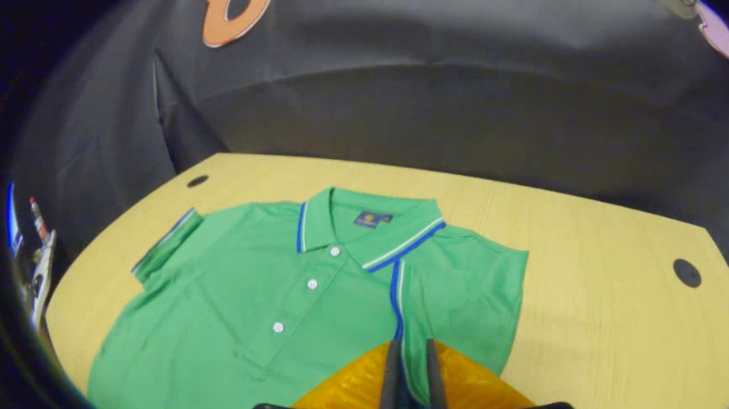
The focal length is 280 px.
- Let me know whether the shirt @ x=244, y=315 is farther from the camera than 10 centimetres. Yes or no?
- Yes.
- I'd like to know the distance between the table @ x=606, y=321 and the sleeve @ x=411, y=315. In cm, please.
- Roughly 16.4 centimetres.
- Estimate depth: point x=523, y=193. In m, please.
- Estimated at 0.320 metres.
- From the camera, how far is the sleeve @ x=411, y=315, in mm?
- Maybe 179 millimetres.
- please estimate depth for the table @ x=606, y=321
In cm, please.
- About 12.9 centimetres.
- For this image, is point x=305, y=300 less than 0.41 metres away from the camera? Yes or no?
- Yes.
